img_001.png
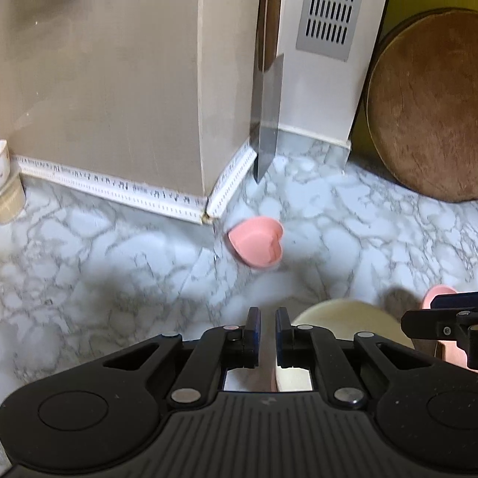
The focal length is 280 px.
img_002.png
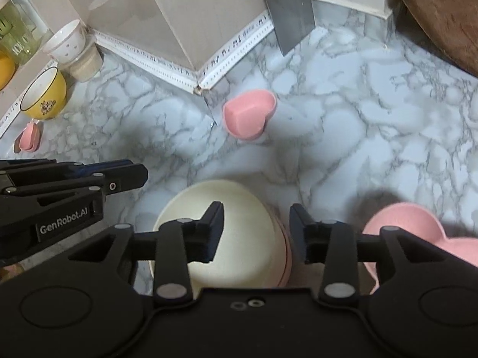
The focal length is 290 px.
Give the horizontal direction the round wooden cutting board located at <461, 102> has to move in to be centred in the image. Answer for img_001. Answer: Left
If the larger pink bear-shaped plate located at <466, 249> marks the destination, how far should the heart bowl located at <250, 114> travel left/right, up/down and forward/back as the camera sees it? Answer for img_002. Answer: Right by 0.190 metres / down by 0.131 metres / back by 0.198 metres
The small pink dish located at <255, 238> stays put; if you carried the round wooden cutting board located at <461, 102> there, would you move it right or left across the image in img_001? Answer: Left
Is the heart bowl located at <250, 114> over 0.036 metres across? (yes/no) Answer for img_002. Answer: Yes
